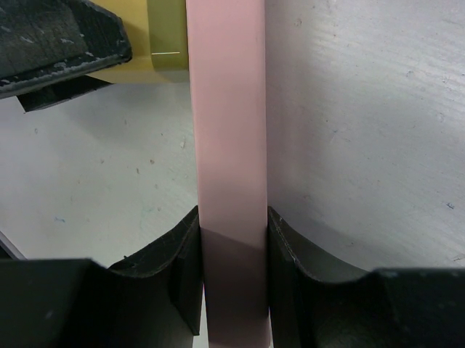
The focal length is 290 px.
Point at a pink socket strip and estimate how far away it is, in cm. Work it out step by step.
Position in the image: (225, 28)
Opposite edges: (197, 174), (265, 173)
Span in the image = √((265 - 197)² + (174 - 173)²) = 68 px
Real span ≈ 2.5 cm
Depth = focal length × real span / span in the image = 290 × 2.5 / 68 = 10.7 cm
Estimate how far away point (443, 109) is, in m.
0.11
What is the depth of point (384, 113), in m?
0.12
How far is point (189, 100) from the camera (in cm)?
16.1
